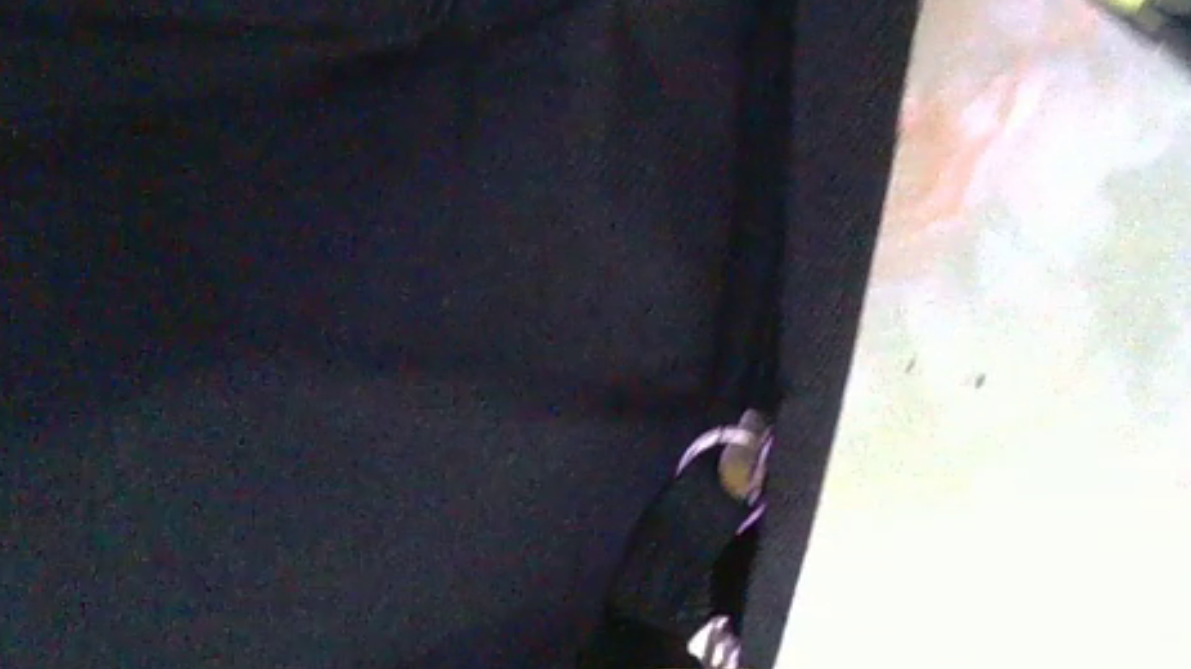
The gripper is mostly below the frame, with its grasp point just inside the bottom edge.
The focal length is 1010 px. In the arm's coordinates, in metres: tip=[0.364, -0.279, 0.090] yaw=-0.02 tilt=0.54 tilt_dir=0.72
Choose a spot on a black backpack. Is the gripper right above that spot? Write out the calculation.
Black backpack: pixel (381, 114)
Where the gripper would land: (514, 461)
Error right in the image ≈ -0.019 m
Error up in the image ≈ 0.054 m
Image right, in the arm's axes = (cos(yaw), sin(yaw)) = (cos(-0.02), sin(-0.02)) = (1.000, -0.020)
Image up, in the arm's axes = (-sin(yaw), cos(yaw)) = (0.020, 1.000)
Move = error right * image right + error up * image up = -0.019 * (1.000, -0.020) + 0.054 * (0.020, 1.000) = (-0.018, 0.054) m
Goal = tip + move = (0.364, -0.279) + (-0.018, 0.054) = (0.346, -0.225) m
Distance to move = sqrt((-0.018)^2 + 0.054^2) = 0.057 m
Lined up (within 0.02 m)? 0.057 >= 0.02, so no
